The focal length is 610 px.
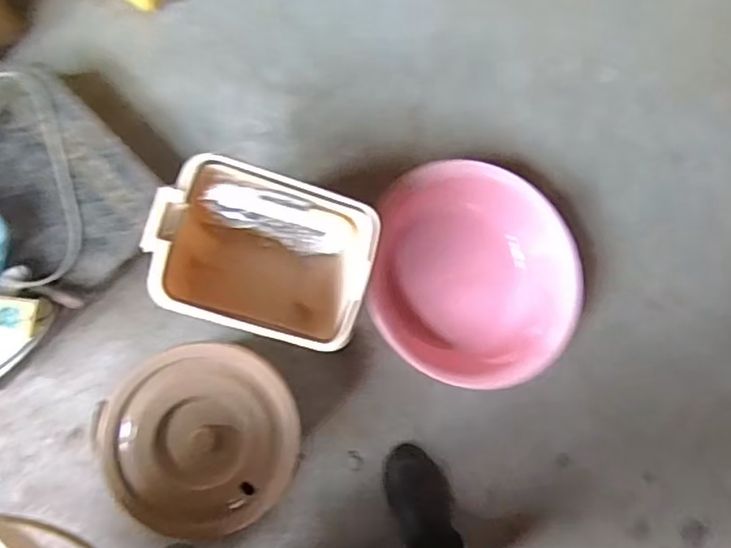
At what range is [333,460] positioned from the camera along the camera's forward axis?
1053 millimetres

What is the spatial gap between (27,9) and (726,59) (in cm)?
135.6

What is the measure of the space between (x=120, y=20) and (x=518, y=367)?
2.936ft

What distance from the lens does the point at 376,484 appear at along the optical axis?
108.5 centimetres

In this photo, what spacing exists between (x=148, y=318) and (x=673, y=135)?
101.8cm

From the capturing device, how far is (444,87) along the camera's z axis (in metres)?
1.139

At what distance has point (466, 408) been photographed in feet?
3.673

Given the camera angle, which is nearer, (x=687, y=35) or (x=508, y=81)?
(x=508, y=81)

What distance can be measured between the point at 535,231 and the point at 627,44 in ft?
1.326

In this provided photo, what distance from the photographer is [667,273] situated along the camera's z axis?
123.2 cm

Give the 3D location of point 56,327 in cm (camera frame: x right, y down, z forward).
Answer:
(-44.9, 7.8, 89.1)

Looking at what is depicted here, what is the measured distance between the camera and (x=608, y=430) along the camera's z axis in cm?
119.5

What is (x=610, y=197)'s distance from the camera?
47.39 inches

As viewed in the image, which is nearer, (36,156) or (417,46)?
(36,156)

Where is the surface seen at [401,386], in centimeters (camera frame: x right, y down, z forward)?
(6.4, 20.0, 109.3)

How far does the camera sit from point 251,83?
1.074 metres

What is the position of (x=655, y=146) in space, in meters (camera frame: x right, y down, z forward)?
(0.560, -0.246, 1.184)

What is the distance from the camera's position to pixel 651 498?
1.201 meters

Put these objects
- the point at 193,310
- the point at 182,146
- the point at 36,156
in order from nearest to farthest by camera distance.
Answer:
the point at 193,310 < the point at 36,156 < the point at 182,146

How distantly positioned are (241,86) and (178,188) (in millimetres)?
413

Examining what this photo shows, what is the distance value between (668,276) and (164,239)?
0.989 metres

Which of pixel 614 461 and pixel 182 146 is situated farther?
pixel 614 461

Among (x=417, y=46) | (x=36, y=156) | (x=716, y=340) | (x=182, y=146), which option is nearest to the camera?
(x=36, y=156)
